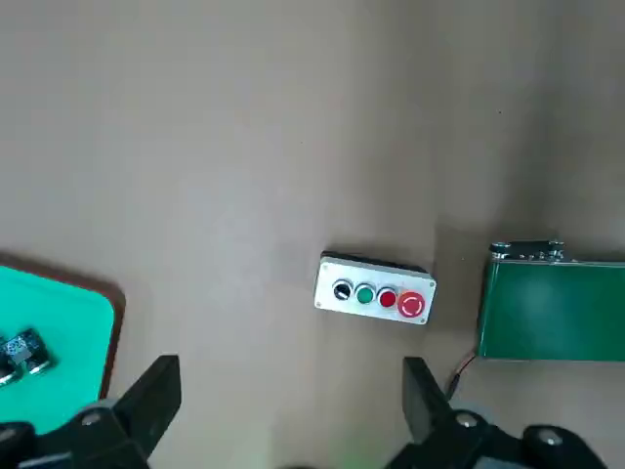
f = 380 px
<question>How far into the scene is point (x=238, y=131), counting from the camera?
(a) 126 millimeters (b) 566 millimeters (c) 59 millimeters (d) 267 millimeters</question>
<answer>(b) 566 millimeters</answer>
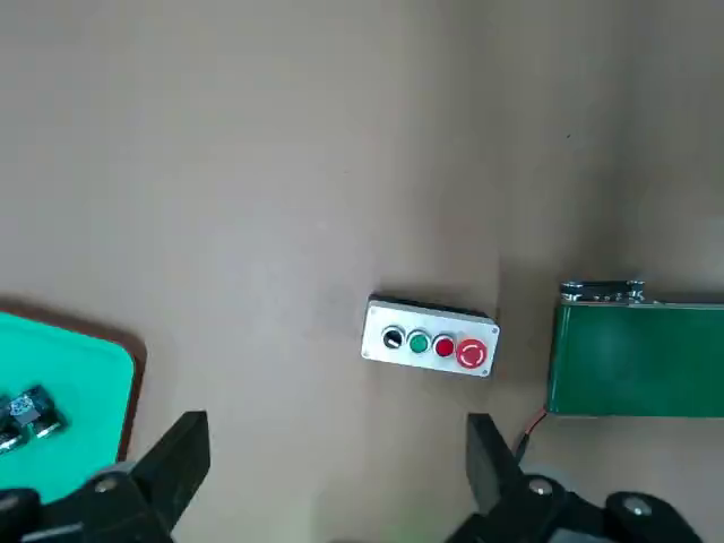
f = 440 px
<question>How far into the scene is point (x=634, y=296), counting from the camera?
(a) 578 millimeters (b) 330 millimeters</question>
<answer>(a) 578 millimeters</answer>
